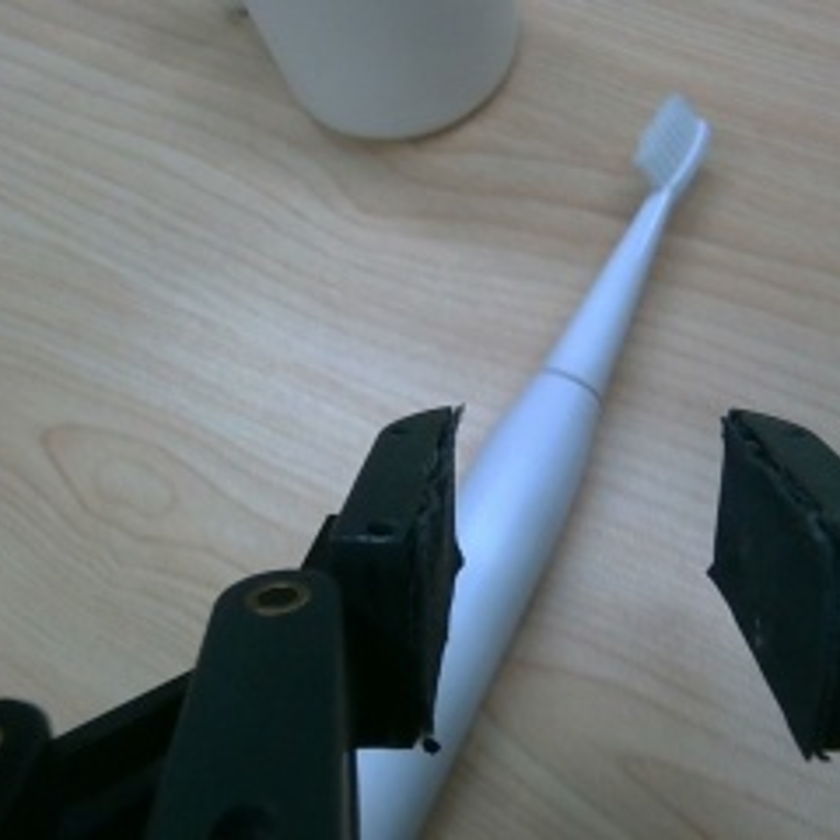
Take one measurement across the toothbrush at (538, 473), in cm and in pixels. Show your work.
True span: about 2.2 cm
Edge pixels: (481, 452), (576, 488)
Span in the image = sqrt((576 - 481)^2 + (488 - 452)^2) = 102 px
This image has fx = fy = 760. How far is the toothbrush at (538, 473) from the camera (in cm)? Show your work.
Distance from the camera = focal length * true span / span in the image = 760 * 2.2 / 102 = 16.4 cm
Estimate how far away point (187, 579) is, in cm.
17.8
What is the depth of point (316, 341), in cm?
19.9
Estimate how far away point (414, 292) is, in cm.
20.0
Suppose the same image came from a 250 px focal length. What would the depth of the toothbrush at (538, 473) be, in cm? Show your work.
Distance from the camera = focal length * true span / span in the image = 250 * 2.2 / 102 = 5.4 cm
